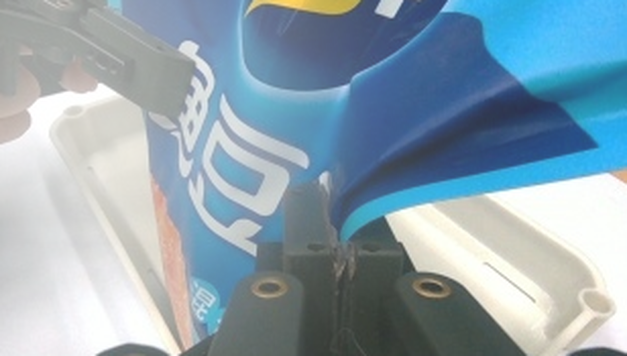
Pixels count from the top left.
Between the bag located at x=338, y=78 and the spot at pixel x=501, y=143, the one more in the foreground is the spot at pixel x=501, y=143.
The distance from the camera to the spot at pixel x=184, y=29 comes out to 13.7 cm.
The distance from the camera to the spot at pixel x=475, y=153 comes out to 7.8 cm.
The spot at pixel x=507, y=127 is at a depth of 7.5 cm.
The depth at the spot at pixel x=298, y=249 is 8.0 cm.
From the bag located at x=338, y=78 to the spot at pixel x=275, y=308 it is 5.3 cm.
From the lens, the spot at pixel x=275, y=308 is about 6.6 cm away.
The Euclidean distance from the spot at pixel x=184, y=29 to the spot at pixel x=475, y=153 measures 9.9 cm.
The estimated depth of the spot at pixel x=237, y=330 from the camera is 6.1 cm.
